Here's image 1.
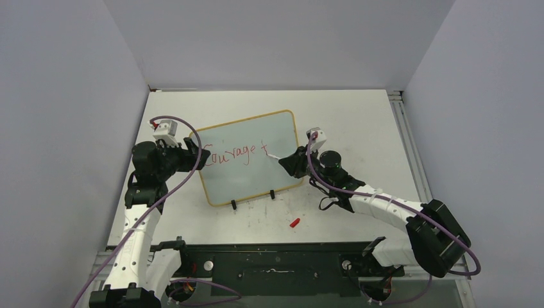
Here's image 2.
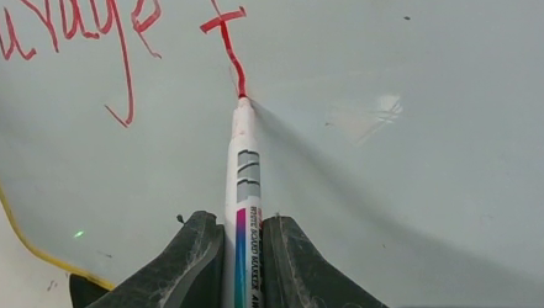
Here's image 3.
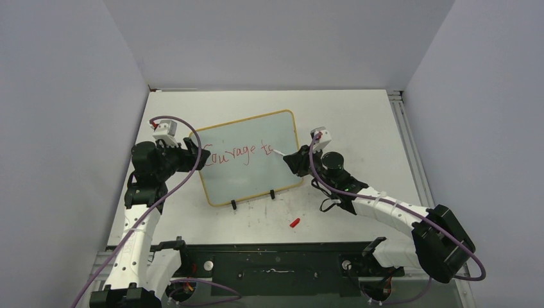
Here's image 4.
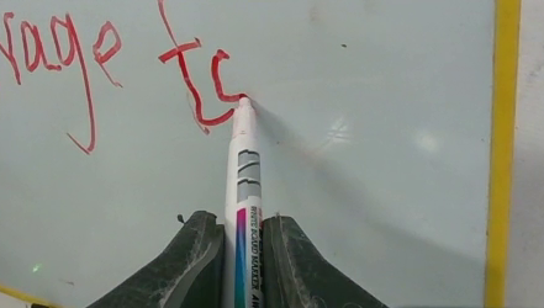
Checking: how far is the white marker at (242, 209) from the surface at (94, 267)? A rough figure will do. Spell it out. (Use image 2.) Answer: twenty-three centimetres
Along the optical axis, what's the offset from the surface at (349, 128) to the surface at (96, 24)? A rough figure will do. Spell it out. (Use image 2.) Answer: five centimetres
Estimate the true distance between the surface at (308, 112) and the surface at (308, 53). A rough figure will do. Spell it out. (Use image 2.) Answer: two centimetres
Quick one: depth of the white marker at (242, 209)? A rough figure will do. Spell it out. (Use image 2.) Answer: fourteen centimetres
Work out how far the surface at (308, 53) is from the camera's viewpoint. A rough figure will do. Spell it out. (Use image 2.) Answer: eighteen centimetres
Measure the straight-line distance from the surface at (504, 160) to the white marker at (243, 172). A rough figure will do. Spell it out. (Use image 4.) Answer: eight centimetres
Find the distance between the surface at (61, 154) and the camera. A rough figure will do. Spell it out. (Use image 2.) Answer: thirty centimetres
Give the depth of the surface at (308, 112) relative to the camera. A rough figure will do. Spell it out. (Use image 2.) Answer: nineteen centimetres
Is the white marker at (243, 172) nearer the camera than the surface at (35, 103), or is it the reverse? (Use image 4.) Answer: the white marker at (243, 172)
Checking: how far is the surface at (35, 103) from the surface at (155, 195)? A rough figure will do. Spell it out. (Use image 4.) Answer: eight centimetres
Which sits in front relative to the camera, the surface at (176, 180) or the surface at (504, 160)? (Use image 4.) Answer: the surface at (504, 160)
